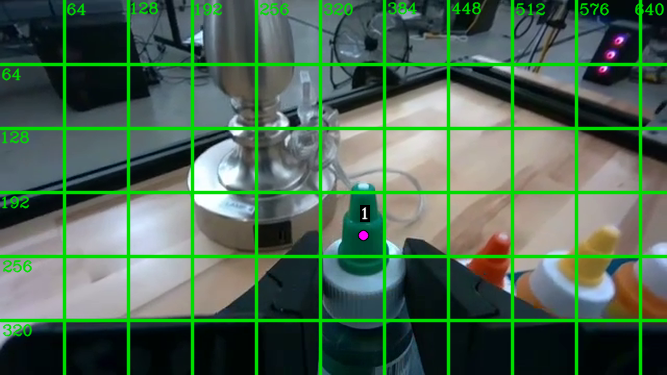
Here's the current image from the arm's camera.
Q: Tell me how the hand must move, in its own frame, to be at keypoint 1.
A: 0.3 cm to the left, 1.2 cm up, 1.3 cm back
